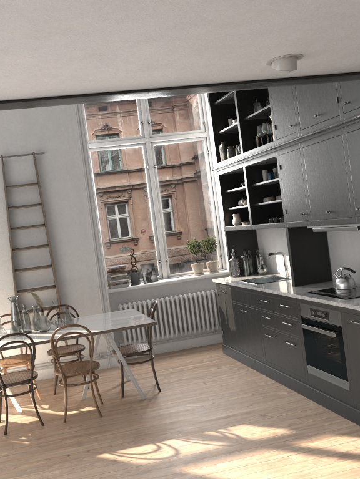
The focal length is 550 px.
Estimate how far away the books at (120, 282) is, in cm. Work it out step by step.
Edge pixels: (109, 283), (128, 281)
Physical size ~ 26.2 cm
Size in pixels = sqrt((128 - 109)**2 + (283 - 281)**2) = 19 px
Distance = focal length * physical size / size in pixels = 550 * 26.2 / 19 = 758.4 cm
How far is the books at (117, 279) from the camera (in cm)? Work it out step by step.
Edge pixels: (109, 279), (128, 278)
Physical size ~ 26.6 cm
Size in pixels = sqrt((128 - 109)**2 + (279 - 278)**2) = 19 px
Distance = focal length * physical size / size in pixels = 550 * 26.6 / 19 = 770.0 cm
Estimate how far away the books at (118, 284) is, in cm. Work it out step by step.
Edge pixels: (108, 285), (129, 284)
Physical size ~ 26.8 cm
Size in pixels = sqrt((129 - 108)**2 + (285 - 284)**2) = 21 px
Distance = focal length * physical size / size in pixels = 550 * 26.8 / 21 = 701.9 cm
